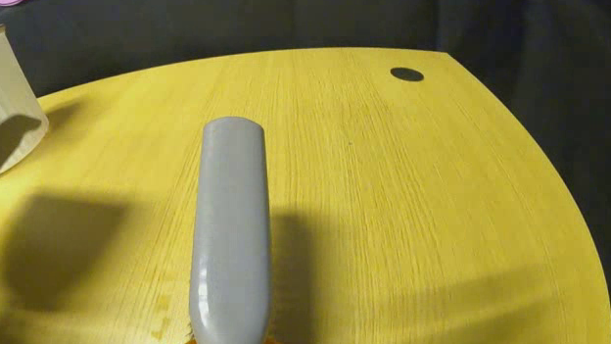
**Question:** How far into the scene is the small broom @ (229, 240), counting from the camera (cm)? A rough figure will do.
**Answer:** 11 centimetres

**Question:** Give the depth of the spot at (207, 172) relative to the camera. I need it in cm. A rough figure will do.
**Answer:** 13 centimetres

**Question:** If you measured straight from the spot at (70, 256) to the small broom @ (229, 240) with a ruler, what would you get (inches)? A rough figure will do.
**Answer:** 7 inches

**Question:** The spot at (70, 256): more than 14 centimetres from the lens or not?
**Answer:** Yes

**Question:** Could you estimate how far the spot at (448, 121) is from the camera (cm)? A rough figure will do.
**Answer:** 34 centimetres

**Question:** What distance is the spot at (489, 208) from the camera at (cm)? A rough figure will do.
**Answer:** 24 centimetres

